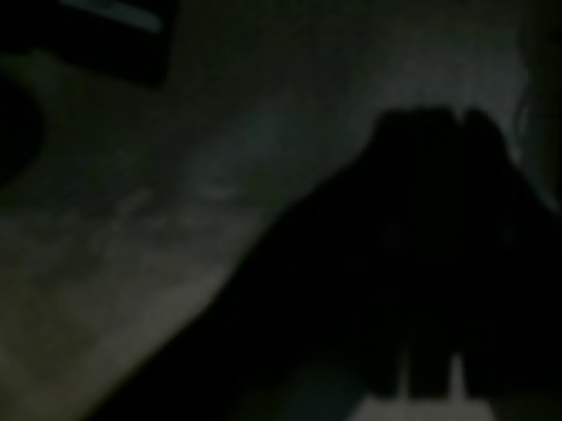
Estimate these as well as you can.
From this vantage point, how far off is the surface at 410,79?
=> 0.629 m
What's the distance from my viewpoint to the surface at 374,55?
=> 0.625 m
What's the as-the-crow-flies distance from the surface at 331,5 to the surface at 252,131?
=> 0.158 m
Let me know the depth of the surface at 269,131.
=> 0.699 m
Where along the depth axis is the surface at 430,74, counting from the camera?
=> 0.623 m
